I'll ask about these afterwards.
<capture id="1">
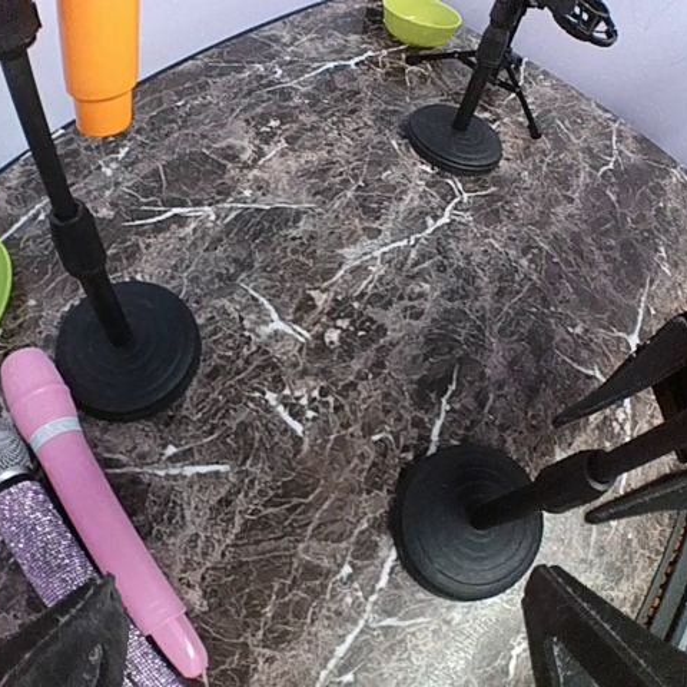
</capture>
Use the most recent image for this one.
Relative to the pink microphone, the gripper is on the right.
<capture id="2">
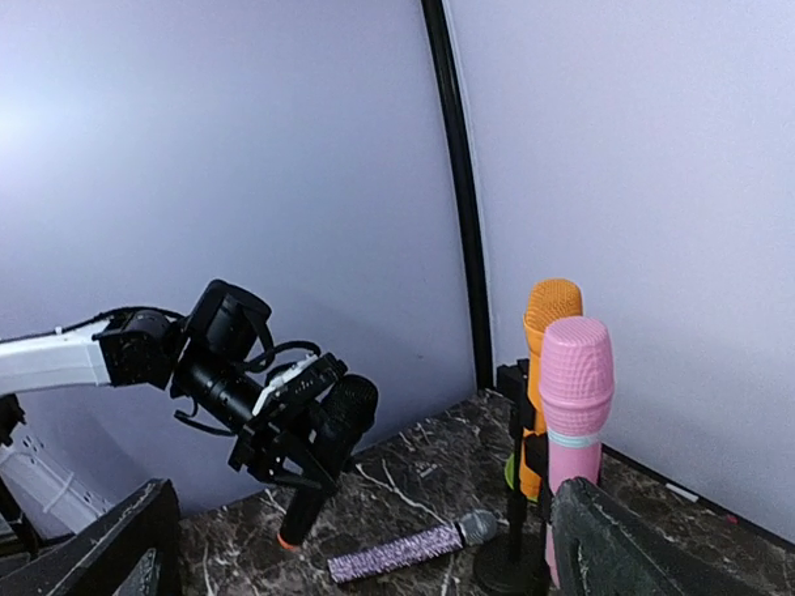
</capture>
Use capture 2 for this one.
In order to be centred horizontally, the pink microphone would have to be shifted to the left.
